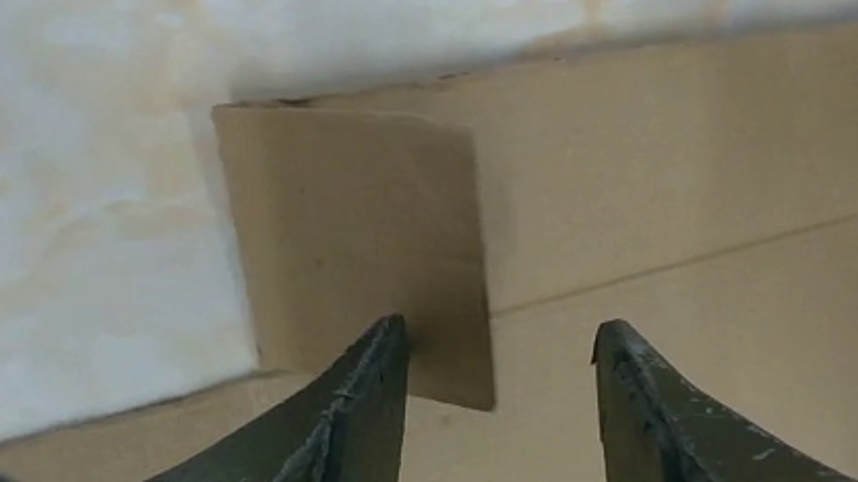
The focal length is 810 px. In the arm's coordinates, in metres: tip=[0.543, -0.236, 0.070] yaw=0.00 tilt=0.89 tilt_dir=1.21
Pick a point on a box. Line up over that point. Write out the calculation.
Box: pixel (732, 195)
Going straight down, the gripper lands at: (504, 340)
Error right in the image ≈ 0.086 m
Error up in the image ≈ 0.027 m
Image right, in the arm's axes = (cos(yaw), sin(yaw)) = (cos(0.00), sin(0.00)) = (1.000, 0.000)
Image up, in the arm's axes = (-sin(yaw), cos(yaw)) = (0.000, 1.000)
Move = error right × image right + error up × image up = 0.086 × (1.000, 0.000) + 0.027 × (0.000, 1.000) = (0.086, 0.027) m
New position = tip + move = (0.543, -0.236) + (0.086, 0.027) = (0.629, -0.209) m
Length of the move = √(0.086² + 0.027²) = 0.090 m
Lined up before moving (within 0.02 m)? 0.090 ≥ 0.02, so no
